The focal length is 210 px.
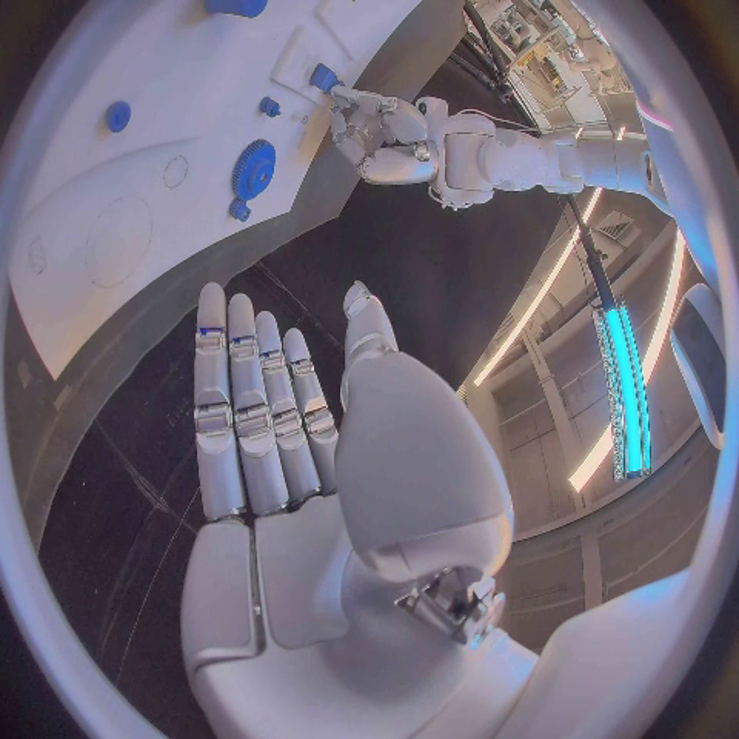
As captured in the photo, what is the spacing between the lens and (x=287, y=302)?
2.542 ft

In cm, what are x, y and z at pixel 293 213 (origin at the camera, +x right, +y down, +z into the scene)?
(-13.8, -25.0, 35.9)

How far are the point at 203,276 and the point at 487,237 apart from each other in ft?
3.987

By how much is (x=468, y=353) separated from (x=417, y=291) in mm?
491

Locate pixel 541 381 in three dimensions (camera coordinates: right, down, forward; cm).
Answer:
(195.2, 11.0, 176.7)

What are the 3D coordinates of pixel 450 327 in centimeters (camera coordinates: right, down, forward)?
(49.8, -18.7, 110.4)

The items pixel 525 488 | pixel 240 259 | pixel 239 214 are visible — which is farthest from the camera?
pixel 525 488

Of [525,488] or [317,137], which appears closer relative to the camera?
[317,137]

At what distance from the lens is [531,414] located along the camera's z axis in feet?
6.600

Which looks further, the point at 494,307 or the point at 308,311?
the point at 494,307

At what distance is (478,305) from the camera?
106.9 cm

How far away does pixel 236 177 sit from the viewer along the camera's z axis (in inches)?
6.07

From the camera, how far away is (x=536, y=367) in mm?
1883

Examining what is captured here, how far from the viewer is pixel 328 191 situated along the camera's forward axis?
0.442 meters

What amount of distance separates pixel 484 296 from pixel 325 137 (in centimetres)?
110.3

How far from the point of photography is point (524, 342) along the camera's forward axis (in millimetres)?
2105

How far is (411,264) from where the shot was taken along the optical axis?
0.932 metres

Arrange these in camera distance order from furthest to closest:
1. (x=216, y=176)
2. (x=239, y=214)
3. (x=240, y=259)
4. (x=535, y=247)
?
(x=535, y=247) > (x=240, y=259) > (x=239, y=214) > (x=216, y=176)

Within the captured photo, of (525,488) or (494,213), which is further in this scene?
(525,488)

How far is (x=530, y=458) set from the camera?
5.920 ft

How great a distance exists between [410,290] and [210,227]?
926 millimetres

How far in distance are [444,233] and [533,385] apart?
2.256 metres

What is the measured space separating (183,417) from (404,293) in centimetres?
100.8
